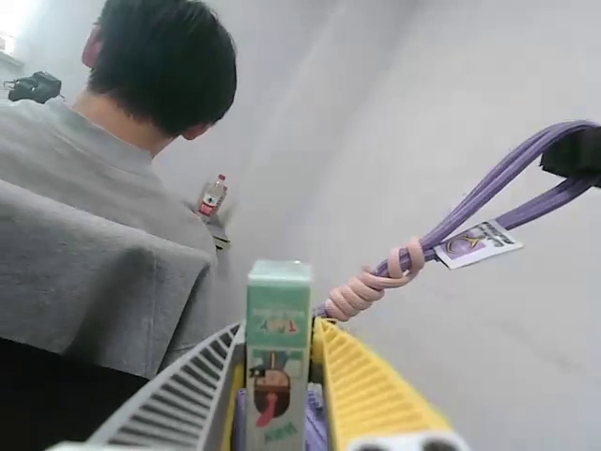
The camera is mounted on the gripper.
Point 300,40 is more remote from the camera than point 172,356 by five feet.
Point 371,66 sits six feet from the camera.
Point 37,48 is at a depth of six feet.
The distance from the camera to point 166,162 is six feet.
